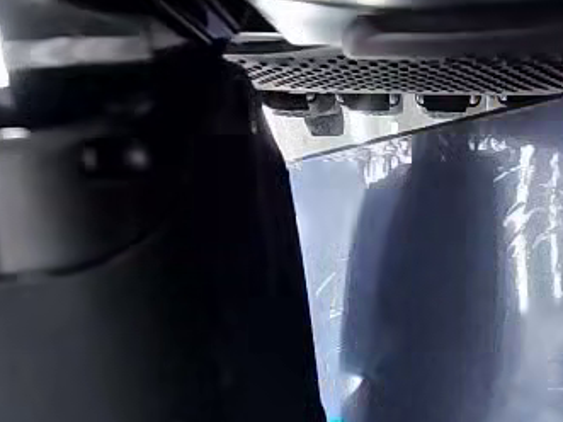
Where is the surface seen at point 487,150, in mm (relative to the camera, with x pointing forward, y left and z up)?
(87, -37, 11)

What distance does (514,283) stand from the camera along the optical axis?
8.2cm

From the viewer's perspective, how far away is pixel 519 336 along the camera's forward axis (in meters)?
0.082

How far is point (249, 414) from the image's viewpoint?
0.067 meters

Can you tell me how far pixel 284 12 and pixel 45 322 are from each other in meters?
0.040

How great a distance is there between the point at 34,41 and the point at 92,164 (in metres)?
0.016

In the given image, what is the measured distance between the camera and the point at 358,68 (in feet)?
0.234

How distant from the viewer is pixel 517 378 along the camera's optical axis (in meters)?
0.083

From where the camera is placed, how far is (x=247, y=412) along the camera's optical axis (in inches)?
2.62

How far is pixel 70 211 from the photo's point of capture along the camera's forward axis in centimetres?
5.2

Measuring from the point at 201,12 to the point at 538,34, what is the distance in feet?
0.119

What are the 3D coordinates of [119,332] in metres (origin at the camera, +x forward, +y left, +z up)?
(0.056, 0.016, -0.013)

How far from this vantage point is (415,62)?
0.218ft

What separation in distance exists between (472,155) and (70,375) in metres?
0.071

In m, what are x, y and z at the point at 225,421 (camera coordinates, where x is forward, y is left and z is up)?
(0.064, 0.007, -0.026)

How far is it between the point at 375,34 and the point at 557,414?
0.219ft

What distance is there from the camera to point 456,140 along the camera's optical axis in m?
0.092
